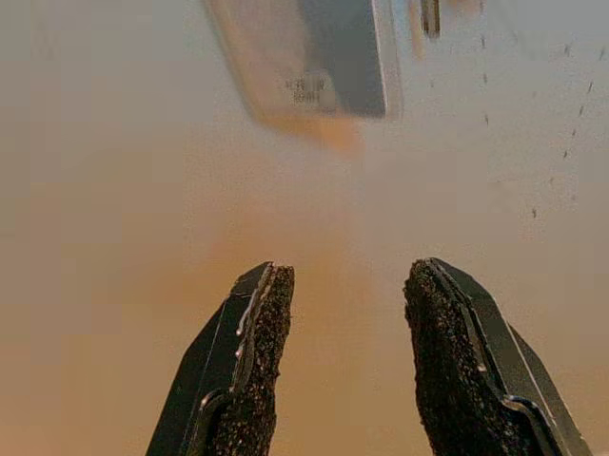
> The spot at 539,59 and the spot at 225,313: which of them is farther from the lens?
The spot at 539,59.
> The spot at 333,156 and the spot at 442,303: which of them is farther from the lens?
The spot at 333,156.
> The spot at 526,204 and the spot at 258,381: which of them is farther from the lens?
The spot at 526,204.
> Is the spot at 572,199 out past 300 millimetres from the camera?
Nope.
